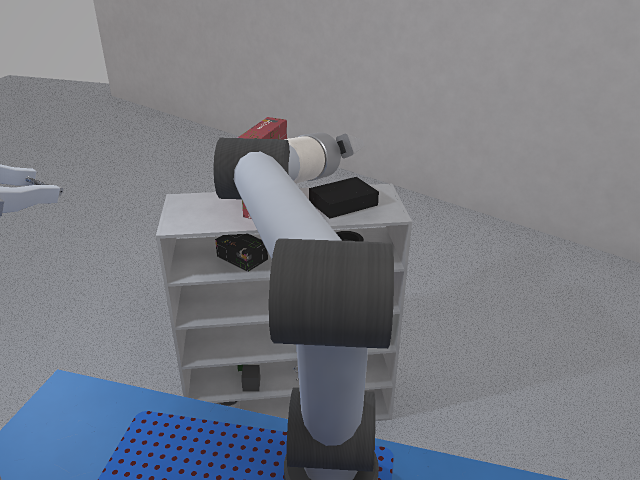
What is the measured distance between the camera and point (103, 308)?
2427mm

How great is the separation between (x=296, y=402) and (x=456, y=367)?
1.647m

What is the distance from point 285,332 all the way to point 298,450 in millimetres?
220

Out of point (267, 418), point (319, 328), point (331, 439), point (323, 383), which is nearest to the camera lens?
point (319, 328)

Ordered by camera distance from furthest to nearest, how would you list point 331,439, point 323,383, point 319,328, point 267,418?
1. point 267,418
2. point 331,439
3. point 323,383
4. point 319,328

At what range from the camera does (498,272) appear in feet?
8.774

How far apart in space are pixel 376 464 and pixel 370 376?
122.5 centimetres

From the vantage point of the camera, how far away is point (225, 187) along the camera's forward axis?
74.8cm

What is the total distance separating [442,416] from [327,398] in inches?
60.66

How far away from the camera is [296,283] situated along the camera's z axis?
1.362ft

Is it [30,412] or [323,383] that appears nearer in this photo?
[323,383]

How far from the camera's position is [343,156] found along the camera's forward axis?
0.923 m

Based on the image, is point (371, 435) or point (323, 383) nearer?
point (323, 383)

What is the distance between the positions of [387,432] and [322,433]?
4.560 feet

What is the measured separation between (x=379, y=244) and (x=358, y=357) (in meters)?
0.105

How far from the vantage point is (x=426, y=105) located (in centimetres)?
313.0

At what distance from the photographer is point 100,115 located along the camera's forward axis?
461.3 centimetres

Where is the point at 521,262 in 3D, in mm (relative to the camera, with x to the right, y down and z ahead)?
(990, 111, 2749)

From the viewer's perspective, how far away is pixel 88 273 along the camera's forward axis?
104.50 inches

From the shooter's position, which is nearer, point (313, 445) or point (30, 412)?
point (313, 445)

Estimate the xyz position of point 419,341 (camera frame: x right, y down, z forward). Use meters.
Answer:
(0.400, 0.408, 2.252)

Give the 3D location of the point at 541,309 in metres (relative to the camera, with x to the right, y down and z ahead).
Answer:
(0.963, 0.302, 2.432)

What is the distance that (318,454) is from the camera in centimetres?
58.7
